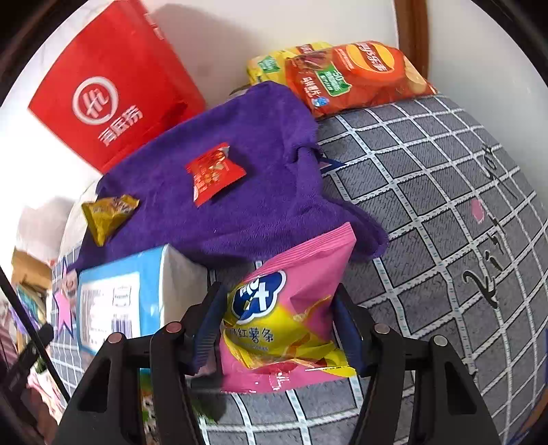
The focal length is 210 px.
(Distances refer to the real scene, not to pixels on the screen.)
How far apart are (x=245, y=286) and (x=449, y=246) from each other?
15.0 centimetres

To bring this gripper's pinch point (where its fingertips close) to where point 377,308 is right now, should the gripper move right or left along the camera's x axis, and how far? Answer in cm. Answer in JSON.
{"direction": "right", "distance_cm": 6.5}

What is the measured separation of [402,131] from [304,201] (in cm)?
15.5

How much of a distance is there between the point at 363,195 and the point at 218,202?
134 millimetres

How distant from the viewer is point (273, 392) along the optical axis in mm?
118

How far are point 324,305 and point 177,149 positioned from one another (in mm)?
284

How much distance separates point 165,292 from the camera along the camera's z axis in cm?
11.2

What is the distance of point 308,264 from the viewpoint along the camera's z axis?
9.7 cm

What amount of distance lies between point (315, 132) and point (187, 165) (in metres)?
0.151

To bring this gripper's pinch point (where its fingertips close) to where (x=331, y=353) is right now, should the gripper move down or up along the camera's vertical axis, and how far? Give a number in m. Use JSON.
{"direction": "down", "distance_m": 0.028}

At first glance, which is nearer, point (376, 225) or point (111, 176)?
point (376, 225)

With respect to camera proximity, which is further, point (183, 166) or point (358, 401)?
point (183, 166)

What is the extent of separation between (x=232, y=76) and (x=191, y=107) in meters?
0.131

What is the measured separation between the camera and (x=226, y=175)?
7.58 inches

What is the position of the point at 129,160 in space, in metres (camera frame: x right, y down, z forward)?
(-0.246, -0.121, 0.269)

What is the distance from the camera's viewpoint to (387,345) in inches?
2.47

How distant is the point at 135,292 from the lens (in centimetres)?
11.4

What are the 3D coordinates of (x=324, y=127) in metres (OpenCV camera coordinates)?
(0.051, -0.117, 0.209)

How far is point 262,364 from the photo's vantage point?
0.094 metres

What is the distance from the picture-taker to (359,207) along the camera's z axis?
0.522 ft

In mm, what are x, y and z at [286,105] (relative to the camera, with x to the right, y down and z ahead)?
(8, -135, 193)

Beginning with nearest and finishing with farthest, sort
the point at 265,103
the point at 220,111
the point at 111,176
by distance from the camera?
1. the point at 265,103
2. the point at 220,111
3. the point at 111,176

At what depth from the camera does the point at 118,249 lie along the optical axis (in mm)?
223

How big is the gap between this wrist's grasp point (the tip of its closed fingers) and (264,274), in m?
0.033

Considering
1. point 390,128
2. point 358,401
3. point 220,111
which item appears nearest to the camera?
point 358,401

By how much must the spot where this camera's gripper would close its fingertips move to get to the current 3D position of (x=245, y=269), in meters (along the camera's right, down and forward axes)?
(-0.028, -0.008, 0.037)
